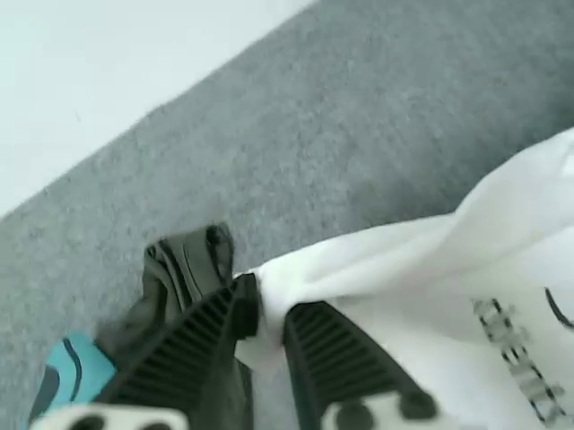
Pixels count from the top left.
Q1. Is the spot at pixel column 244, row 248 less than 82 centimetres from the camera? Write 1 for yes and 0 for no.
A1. 1

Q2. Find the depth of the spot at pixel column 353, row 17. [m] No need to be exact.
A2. Approximately 0.37 metres.

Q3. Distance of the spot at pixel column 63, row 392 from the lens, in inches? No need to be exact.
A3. Approximately 10 inches.

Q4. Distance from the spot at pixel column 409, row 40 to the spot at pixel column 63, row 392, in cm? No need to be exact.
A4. Approximately 37 centimetres.

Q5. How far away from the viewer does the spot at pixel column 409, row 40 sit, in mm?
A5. Approximately 339 millimetres.

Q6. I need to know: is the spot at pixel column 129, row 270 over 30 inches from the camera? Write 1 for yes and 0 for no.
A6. 0

